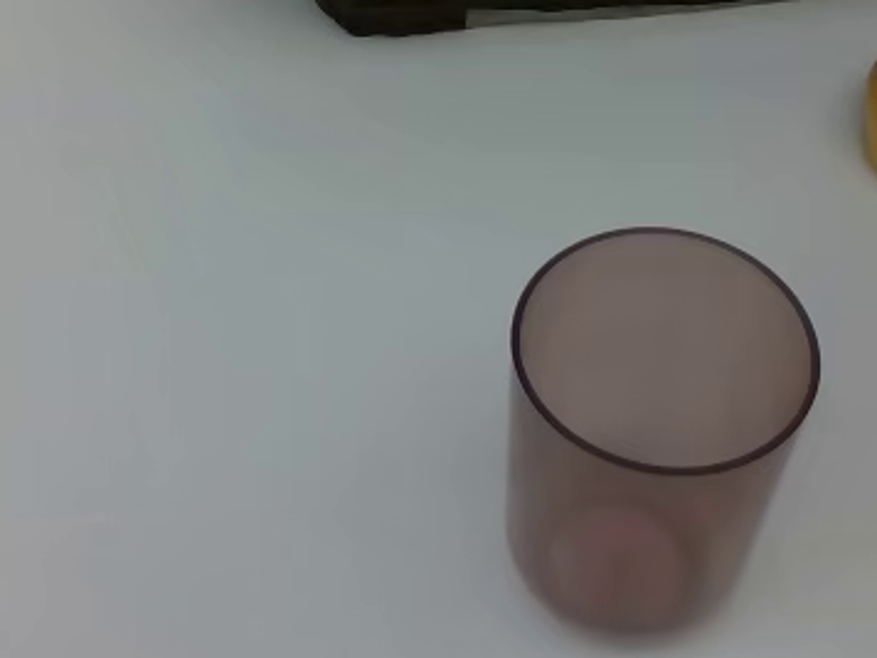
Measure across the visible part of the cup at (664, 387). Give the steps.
Physical span ≈ 10.3 cm
Endpoints: (660, 635), (667, 231)
Span in pixels = √((667 − 660)² + (635 − 231)²) = 404 px
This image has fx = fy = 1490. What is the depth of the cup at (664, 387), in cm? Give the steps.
Depth = focal length × physical span ÷ span in pixels = 1490 × 10.3 ÷ 404 = 38.0 cm
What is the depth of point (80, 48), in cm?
53.6
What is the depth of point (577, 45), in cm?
53.6
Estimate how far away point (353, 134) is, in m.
0.508
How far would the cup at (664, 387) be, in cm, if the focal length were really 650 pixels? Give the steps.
Depth = focal length × physical span ÷ span in pixels = 650 × 10.3 ÷ 404 = 16.6 cm
